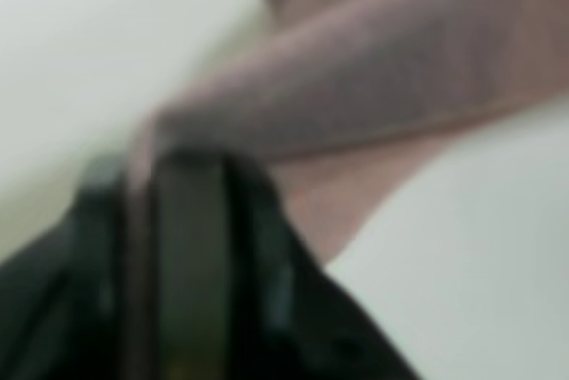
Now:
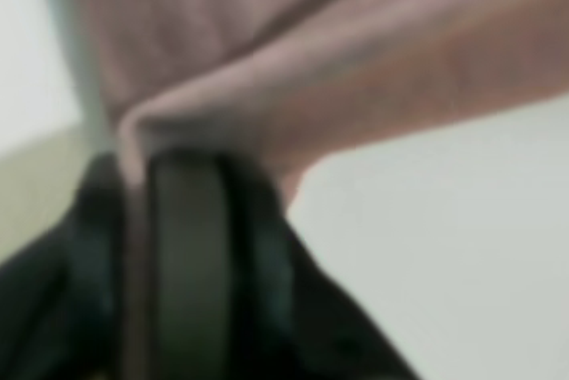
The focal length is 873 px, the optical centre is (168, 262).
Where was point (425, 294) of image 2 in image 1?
out of view
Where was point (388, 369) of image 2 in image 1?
on the gripper
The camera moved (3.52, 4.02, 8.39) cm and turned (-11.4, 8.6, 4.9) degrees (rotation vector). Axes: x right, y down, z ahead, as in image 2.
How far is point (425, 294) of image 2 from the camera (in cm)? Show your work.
Match in image 1: out of view, so can't triangulate
Depth by eye ~ 15.3 cm
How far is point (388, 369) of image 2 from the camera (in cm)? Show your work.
Match in image 1: it moves with the camera, so can't triangulate
Depth by eye ~ 8.3 cm
